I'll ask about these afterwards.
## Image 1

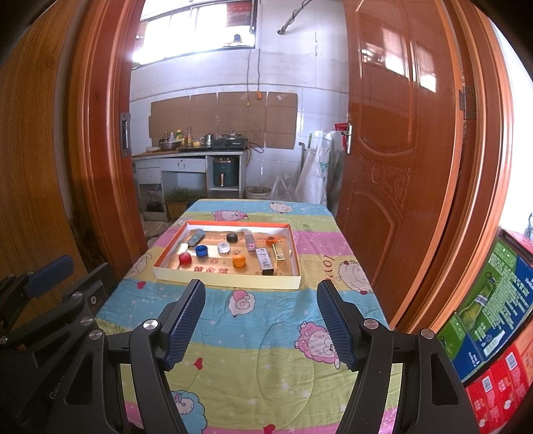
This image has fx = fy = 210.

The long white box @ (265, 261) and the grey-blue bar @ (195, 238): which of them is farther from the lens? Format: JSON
{"estimate": "grey-blue bar"}
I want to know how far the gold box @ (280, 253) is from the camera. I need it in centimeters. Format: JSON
{"estimate_cm": 48.8}
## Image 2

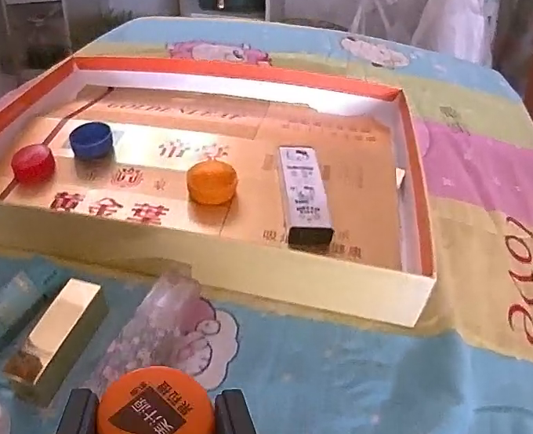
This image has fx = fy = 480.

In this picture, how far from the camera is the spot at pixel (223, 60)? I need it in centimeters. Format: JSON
{"estimate_cm": 51.3}
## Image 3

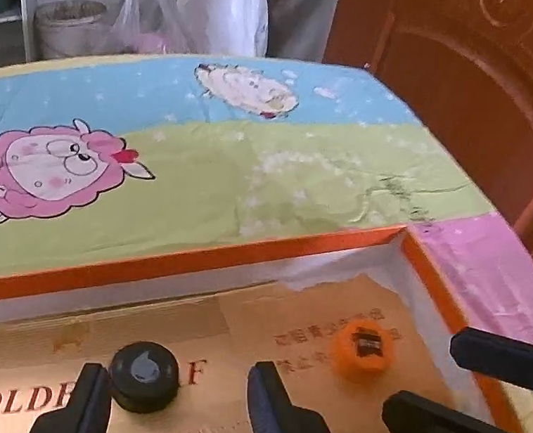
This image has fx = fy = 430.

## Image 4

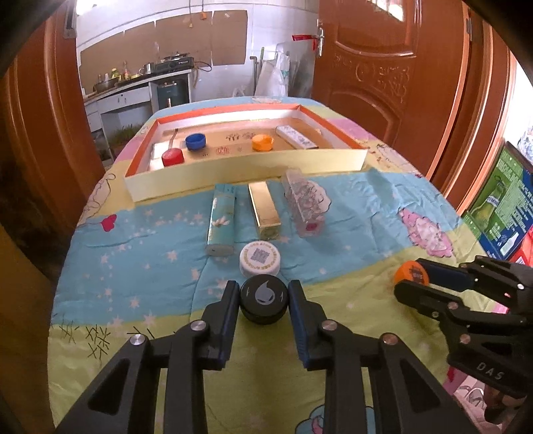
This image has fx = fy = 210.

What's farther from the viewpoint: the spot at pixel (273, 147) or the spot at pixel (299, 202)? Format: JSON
{"estimate": "spot at pixel (273, 147)"}
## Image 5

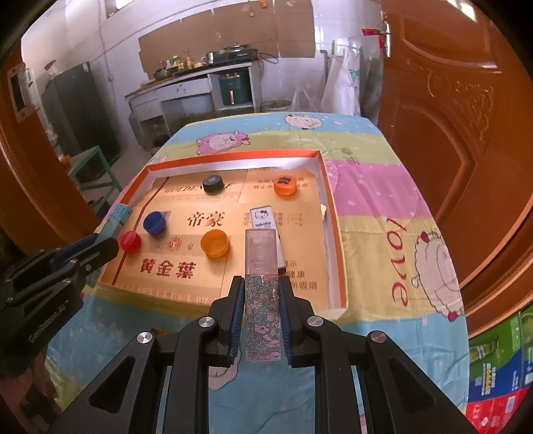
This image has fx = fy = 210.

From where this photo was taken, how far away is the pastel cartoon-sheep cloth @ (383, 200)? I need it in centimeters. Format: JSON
{"estimate_cm": 24.8}
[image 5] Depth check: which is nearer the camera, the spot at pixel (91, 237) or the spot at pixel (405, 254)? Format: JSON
{"estimate": "spot at pixel (91, 237)"}
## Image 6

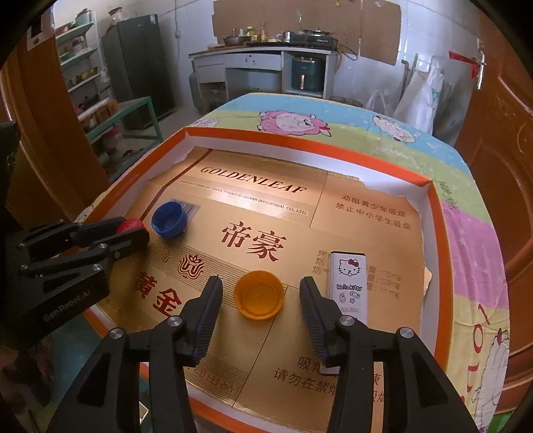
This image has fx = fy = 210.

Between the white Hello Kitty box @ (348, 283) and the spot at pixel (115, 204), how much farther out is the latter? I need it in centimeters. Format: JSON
{"estimate_cm": 5.7}
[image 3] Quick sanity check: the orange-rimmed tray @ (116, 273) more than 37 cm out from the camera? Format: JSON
{"estimate": false}
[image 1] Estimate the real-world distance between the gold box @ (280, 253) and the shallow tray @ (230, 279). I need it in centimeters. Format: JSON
{"estimate_cm": 15.4}
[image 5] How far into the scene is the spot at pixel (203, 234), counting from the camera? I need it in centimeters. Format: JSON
{"estimate_cm": 23.4}
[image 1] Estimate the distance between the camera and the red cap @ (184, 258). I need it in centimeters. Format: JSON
{"estimate_cm": 43.9}
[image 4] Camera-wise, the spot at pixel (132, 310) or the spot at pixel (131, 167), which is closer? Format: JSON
{"estimate": "spot at pixel (132, 310)"}
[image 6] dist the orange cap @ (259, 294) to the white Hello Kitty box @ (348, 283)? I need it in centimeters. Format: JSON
{"estimate_cm": 5.5}
